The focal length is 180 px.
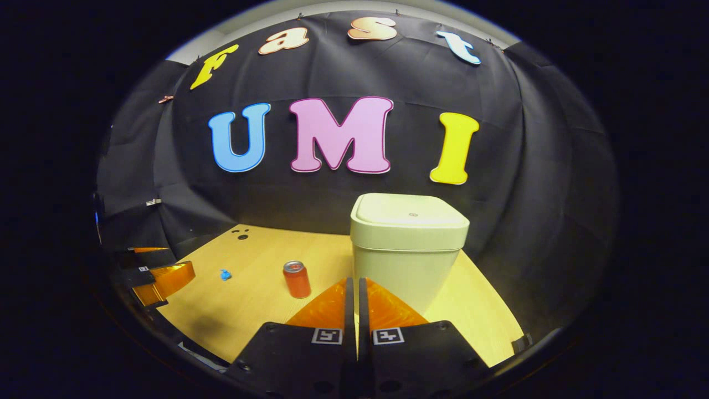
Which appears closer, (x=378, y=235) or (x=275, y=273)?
(x=378, y=235)

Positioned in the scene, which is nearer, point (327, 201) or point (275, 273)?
point (275, 273)

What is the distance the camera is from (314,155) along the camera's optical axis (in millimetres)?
584

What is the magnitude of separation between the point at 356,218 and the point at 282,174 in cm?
47.3

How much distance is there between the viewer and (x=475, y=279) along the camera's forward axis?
40.5 cm

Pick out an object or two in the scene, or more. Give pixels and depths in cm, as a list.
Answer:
- wooden desktop (249, 299): 36.0 cm
- pop can (297, 279): 37.3 cm
- garbage bin (409, 249): 25.0 cm

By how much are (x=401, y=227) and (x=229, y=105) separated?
30.73 inches

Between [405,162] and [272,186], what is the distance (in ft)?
1.686

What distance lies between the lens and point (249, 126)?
0.518 m

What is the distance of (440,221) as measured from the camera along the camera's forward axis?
0.792 feet

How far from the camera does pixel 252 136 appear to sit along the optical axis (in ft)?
1.764

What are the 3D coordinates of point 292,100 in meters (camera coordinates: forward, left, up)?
(0.487, 0.214, 0.405)

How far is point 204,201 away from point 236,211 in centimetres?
22.7

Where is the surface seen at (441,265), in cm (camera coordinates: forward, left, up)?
(25.3, -14.2, -11.2)

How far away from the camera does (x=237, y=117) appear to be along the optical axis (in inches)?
19.65

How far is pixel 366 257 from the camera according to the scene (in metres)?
0.270

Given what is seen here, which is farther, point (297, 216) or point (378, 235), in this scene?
point (297, 216)

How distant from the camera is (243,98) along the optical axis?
465 millimetres
